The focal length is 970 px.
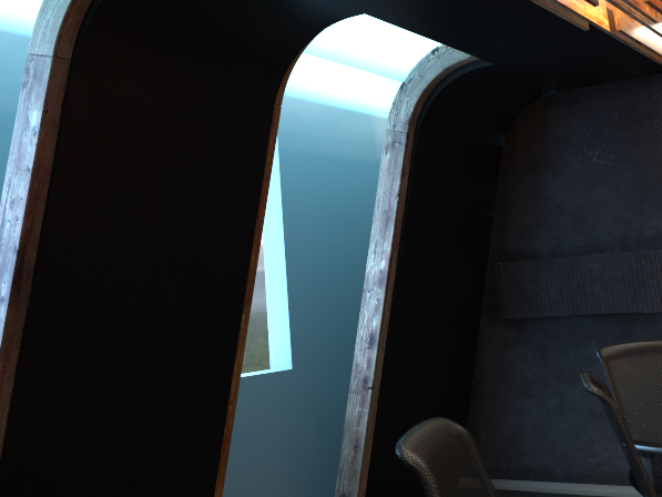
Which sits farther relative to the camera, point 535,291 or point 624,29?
point 535,291

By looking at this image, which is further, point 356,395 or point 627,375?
point 356,395

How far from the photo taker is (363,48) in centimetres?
808

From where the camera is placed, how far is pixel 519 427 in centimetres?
830

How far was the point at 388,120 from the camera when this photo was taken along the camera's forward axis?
7.03 meters

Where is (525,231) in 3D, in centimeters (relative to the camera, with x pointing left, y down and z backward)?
(-159, -16, -824)

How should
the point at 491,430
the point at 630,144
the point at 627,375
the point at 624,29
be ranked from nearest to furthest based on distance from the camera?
the point at 627,375 < the point at 624,29 < the point at 630,144 < the point at 491,430

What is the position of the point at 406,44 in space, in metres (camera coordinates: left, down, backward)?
(-0.64, -1.69, -8.08)

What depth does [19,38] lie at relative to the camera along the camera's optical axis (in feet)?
18.0

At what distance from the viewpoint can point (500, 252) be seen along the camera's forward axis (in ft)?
27.4

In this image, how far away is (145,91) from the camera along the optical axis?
4.65 m

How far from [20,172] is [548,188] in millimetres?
4988

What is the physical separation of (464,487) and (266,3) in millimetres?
2906

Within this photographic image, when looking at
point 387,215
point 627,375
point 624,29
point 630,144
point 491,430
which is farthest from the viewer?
point 491,430

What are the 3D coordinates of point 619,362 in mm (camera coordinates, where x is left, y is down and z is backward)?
(-1441, 544, -5223)

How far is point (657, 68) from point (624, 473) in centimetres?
301

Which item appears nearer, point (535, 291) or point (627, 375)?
point (627, 375)

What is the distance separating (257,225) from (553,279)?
130 inches

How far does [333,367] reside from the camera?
805 centimetres

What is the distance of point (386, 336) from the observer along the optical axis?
7.16 metres

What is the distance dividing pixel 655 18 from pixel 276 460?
401 centimetres

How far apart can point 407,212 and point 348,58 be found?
1.94 metres

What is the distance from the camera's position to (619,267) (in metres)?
7.82
